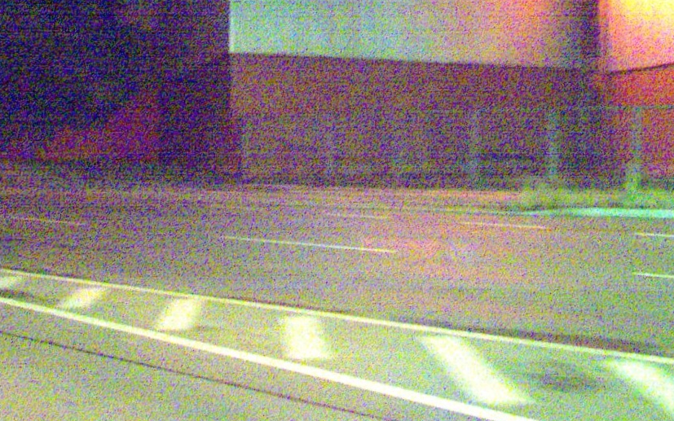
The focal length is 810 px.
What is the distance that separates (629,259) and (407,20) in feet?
74.2

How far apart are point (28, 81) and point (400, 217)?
23546 millimetres

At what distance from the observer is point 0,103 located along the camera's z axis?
112ft

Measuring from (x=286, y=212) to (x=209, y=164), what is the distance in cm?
1629

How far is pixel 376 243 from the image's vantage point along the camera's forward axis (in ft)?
37.0

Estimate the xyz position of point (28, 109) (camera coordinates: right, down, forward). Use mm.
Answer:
(-13047, -4223, 34964)

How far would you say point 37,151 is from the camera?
41.5 metres

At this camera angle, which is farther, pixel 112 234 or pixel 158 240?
pixel 112 234

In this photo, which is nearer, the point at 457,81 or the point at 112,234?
the point at 112,234

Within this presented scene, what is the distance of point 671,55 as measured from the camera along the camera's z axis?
93.8 ft

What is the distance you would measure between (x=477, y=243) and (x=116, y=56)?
25172 millimetres

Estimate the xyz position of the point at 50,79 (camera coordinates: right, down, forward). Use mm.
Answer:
(-11391, -5117, 32701)

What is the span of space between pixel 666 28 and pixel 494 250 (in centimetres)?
2193

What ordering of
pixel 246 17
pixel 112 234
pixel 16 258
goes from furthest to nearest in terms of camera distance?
pixel 246 17 → pixel 112 234 → pixel 16 258

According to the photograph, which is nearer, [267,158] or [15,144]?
[267,158]

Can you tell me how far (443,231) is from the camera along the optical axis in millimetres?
12743

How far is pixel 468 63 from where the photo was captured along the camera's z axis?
105 feet

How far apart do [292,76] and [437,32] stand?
6.22m

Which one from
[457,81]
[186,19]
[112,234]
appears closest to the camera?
[112,234]

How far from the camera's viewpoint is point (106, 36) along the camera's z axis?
1373 inches

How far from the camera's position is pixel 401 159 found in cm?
2545

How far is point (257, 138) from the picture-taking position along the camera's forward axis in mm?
29077

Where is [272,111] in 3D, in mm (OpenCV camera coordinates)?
(-2301, -3506, 29223)
